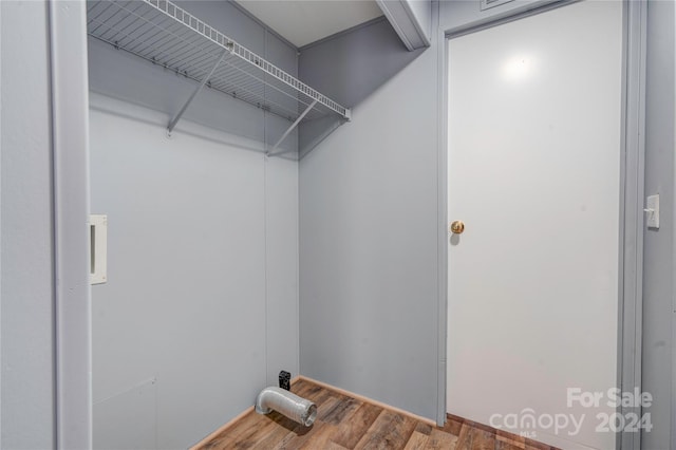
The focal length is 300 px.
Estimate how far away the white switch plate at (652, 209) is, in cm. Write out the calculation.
Opposite edges: (651, 194), (652, 229)
True size ≈ 12.4 cm
Size in pixels = √((652 − 651)² + (229 − 194)²) = 35 px
Distance = focal length × true size ÷ size in pixels = 300 × 12.4 ÷ 35 = 106.3 cm
